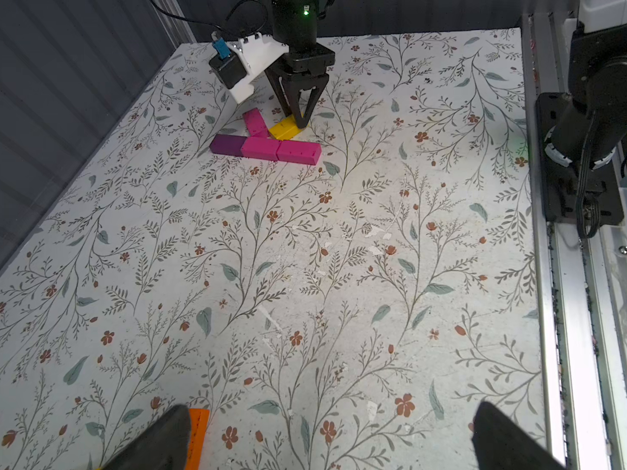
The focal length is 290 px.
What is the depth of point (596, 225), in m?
0.29
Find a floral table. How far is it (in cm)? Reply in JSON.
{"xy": [319, 287], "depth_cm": 32.9}
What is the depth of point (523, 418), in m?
0.24
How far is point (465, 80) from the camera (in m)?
0.45
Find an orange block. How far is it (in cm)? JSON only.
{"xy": [196, 452], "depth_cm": 26.7}
